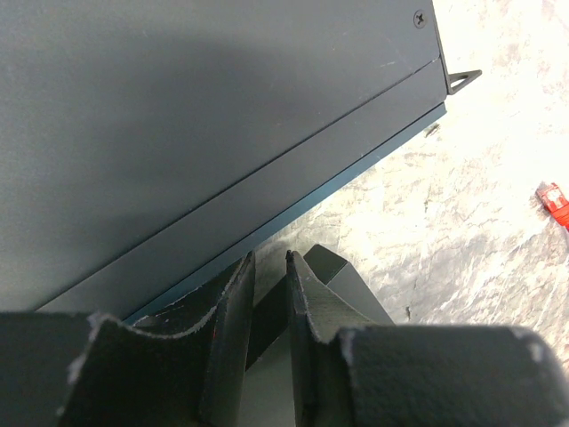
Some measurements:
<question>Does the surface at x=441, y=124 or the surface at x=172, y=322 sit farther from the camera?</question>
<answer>surface at x=441, y=124</answer>
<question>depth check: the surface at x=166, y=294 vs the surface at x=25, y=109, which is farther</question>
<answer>surface at x=166, y=294</answer>
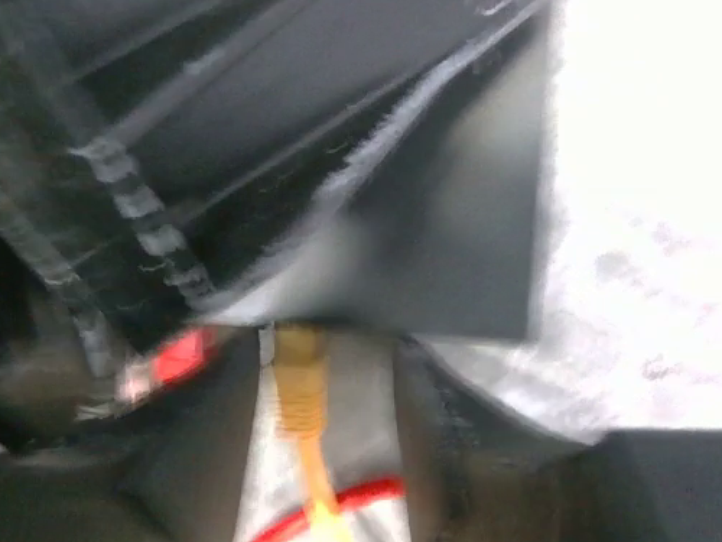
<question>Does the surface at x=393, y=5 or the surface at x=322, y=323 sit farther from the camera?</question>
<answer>surface at x=322, y=323</answer>
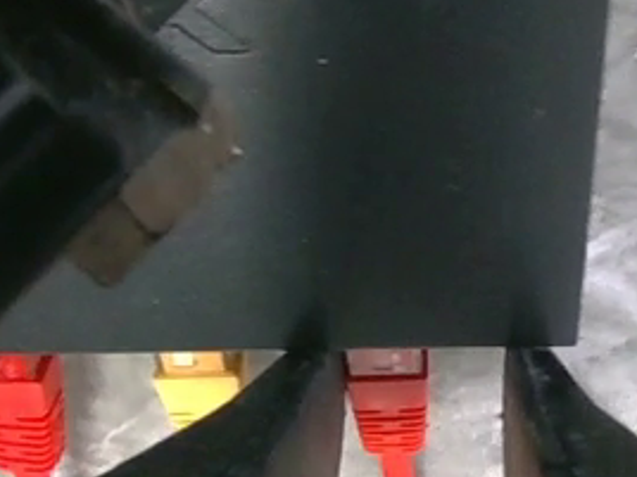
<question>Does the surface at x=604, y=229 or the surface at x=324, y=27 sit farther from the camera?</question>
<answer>surface at x=604, y=229</answer>
